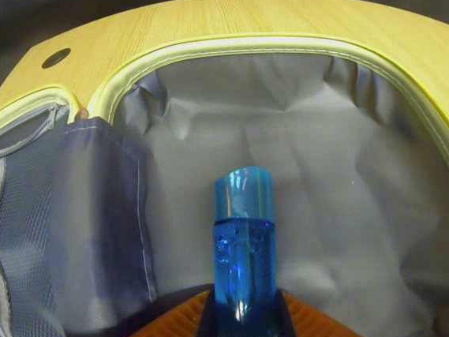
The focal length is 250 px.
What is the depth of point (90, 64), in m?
0.275
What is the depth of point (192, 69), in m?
0.169
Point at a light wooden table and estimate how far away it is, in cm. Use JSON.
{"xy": [247, 14], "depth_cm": 30.8}
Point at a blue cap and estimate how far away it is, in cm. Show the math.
Pixel: (245, 196)
Edges: (215, 194), (271, 194)
Span in the image = 271 - 215 = 56 px
Physical span ≈ 3.3 cm
Distance = focal length × physical span / span in the image = 250 × 3.3 / 56 = 14.7 cm
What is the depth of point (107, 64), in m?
0.271
